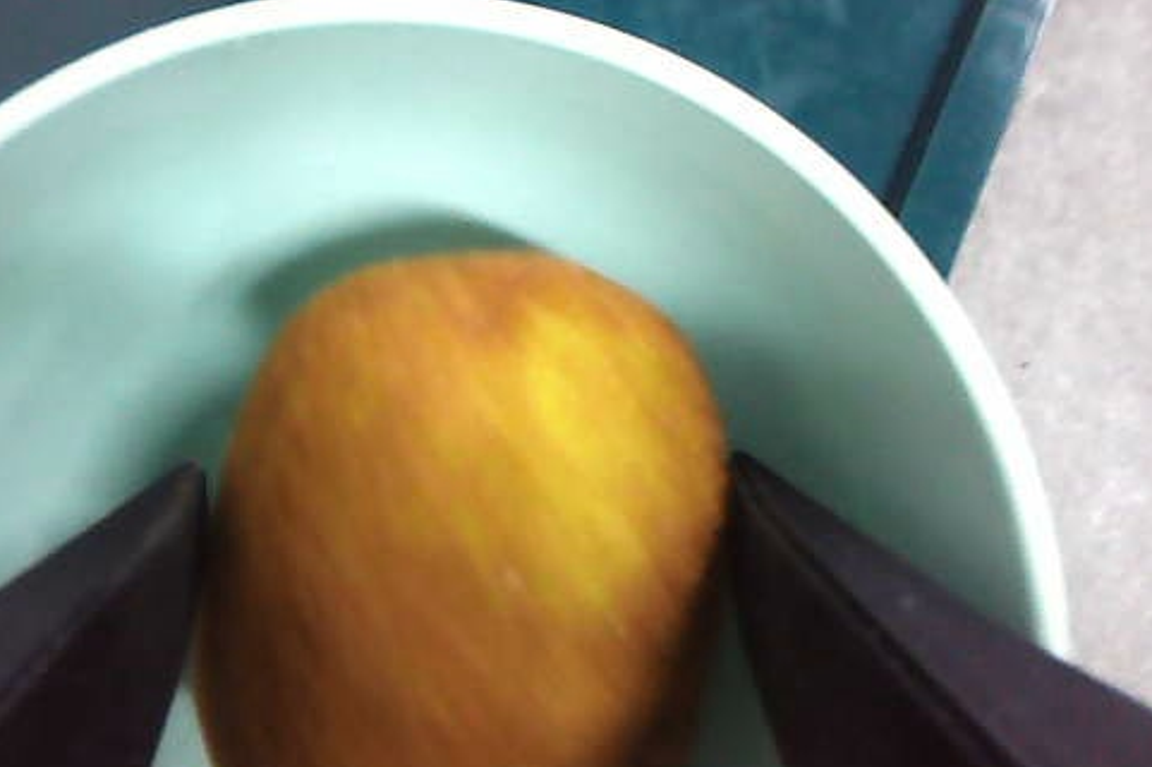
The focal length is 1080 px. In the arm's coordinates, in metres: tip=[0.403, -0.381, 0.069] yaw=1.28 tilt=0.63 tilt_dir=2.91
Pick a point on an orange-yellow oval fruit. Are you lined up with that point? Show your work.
Orange-yellow oval fruit: at (463, 528)
Where the gripper would land if it went straight down: (477, 490)
Offset right in the image: about 0.000 m
Offset up in the image: about -0.004 m
Image right, in the arm's axes = (cos(yaw), sin(yaw)) = (cos(1.28), sin(1.28)) = (0.287, 0.958)
Image up, in the arm's axes = (-sin(yaw), cos(yaw)) = (-0.958, 0.287)
Move = offset right * image right + offset up * image up = 0.000 * (0.287, 0.958) + (-0.004) * (-0.958, 0.287) = (0.004, -0.001) m
New position = tip + move = (0.403, -0.381) + (0.004, -0.001) = (0.407, -0.382) m
Distance to move = sqrt(0.004^2 + (-0.001)^2) = 0.004 m
Lined up (within 0.02 m)? 0.004 < 0.02, so yes
